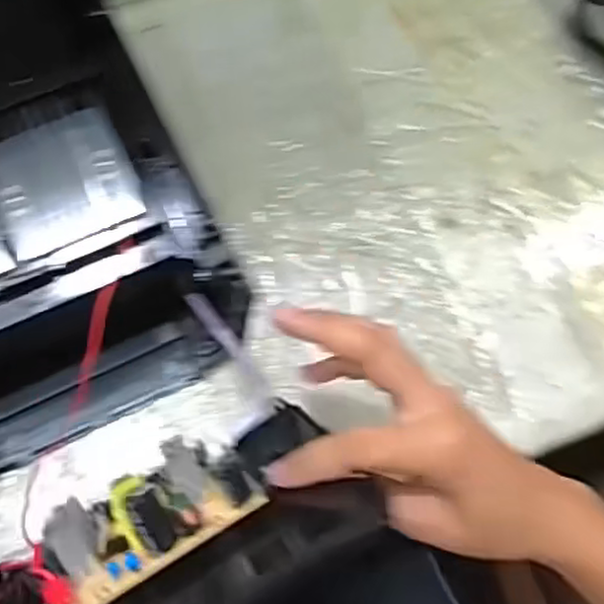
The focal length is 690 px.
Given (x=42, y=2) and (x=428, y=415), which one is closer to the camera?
(x=428, y=415)

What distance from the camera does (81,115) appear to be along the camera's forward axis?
0.348m

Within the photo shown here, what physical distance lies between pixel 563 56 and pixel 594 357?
0.228 meters

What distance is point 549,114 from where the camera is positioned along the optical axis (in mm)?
509

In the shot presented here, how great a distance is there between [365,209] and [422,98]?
0.316ft

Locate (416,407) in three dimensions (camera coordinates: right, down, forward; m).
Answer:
(0.051, 0.046, 0.328)

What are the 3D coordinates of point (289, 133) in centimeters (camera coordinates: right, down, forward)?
(-1.0, -12.2, 48.4)

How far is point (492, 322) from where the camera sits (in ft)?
1.546

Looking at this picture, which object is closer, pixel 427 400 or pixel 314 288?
pixel 427 400

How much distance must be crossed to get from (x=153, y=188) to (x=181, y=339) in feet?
0.374

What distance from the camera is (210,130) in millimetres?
463

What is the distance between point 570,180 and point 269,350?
0.805 feet

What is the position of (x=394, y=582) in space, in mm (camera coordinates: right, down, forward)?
(73, 230, 612)

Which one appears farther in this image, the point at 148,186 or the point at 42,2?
the point at 42,2

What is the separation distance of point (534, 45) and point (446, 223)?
0.528ft

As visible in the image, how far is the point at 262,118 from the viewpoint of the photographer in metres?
0.479

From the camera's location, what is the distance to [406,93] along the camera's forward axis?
1.634ft

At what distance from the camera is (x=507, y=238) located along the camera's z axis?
0.481 meters

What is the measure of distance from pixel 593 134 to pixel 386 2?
0.591 feet

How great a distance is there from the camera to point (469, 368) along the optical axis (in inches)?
17.91

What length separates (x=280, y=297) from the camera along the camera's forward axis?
450mm
